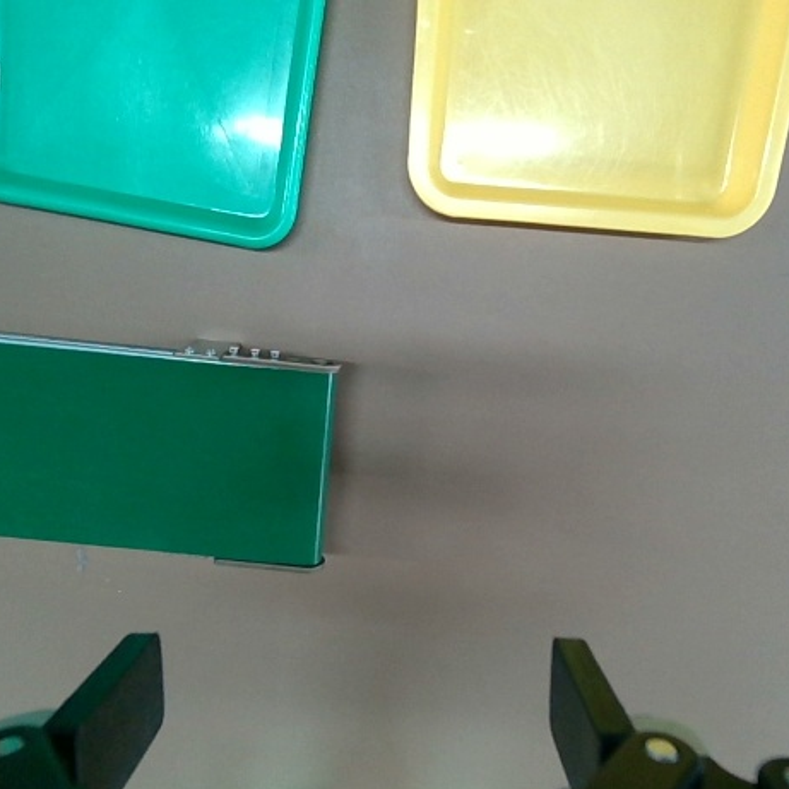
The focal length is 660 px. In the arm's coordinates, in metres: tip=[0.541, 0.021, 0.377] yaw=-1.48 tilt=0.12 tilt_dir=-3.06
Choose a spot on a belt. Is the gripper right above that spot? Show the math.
Belt: pixel (79, 445)
Going straight down, the gripper lands at: (388, 379)
Gap right in the picture ≈ -0.222 m
Gap up in the picture ≈ -0.033 m
Picture right, in the arm's axes = (cos(yaw), sin(yaw)) = (cos(-1.48), sin(-1.48)) = (0.091, -0.996)
Picture up, in the arm's axes = (-sin(yaw), cos(yaw)) = (0.996, 0.091)
Move = gap right · picture right + gap up · picture up = -0.222 · (0.091, -0.996) + (-0.033) · (0.996, 0.091) = (-0.053, 0.218) m
Goal = tip + move = (0.541, 0.021) + (-0.053, 0.218) = (0.488, 0.239) m
Length of the move = √((-0.053)² + 0.218²) = 0.224 m
Lined up (within 0.02 m)? 0.224 ≥ 0.02, so no
